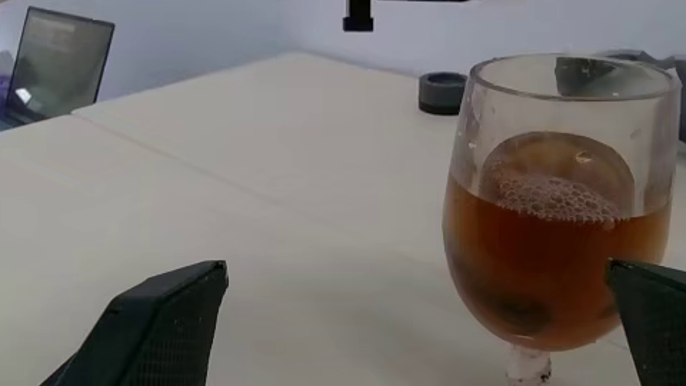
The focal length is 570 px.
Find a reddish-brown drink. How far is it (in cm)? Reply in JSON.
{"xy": [530, 240], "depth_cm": 15.8}
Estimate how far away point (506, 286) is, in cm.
16.6
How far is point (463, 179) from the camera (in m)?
0.17
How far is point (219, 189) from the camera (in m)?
0.49
